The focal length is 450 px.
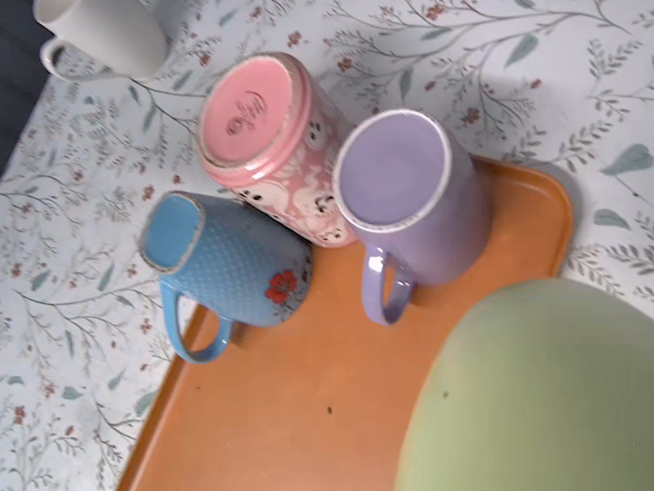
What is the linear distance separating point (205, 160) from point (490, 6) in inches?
10.06

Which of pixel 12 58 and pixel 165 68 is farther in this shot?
pixel 12 58

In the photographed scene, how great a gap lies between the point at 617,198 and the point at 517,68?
0.124 meters

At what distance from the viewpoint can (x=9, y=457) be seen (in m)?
0.497

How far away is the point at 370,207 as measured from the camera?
0.839 ft

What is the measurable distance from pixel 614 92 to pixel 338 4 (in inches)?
10.64

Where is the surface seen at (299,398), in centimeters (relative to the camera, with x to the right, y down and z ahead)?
(-1.8, 10.9, 34.1)

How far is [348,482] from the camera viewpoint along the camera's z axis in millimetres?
303

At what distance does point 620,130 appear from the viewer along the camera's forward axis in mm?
276

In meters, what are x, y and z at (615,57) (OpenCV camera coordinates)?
(0.203, -0.124, 0.292)

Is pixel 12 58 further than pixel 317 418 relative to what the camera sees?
Yes

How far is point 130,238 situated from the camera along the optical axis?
50.2cm

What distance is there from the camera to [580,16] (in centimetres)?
31.3

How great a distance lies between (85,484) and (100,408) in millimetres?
61

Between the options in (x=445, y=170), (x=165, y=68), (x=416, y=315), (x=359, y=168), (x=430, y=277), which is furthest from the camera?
(x=165, y=68)

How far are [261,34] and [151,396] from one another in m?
0.348

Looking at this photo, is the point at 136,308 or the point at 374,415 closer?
the point at 374,415

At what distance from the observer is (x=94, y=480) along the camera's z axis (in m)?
0.430

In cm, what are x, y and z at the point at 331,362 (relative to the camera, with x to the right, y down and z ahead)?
(0.5, 8.2, 33.6)

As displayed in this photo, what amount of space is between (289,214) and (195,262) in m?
0.065

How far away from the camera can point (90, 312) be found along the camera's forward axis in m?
0.499

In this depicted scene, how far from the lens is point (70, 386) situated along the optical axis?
18.95 inches

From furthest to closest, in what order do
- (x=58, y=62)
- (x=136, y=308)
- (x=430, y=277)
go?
(x=58, y=62) → (x=136, y=308) → (x=430, y=277)
